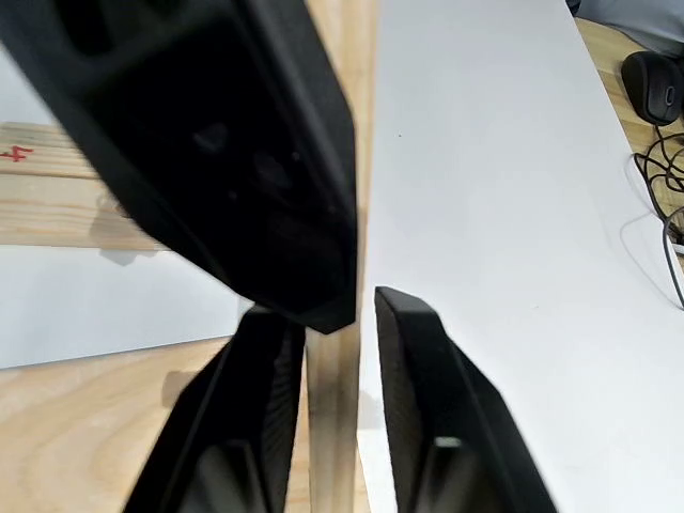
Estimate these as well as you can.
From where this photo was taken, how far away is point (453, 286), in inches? 10.1 inches
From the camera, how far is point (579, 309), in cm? 27.7 centimetres
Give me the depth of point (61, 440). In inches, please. 6.8 inches
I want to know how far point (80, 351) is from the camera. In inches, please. 7.4 inches
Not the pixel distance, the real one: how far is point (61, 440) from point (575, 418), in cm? 33.0 centimetres
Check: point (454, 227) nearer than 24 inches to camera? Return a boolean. true
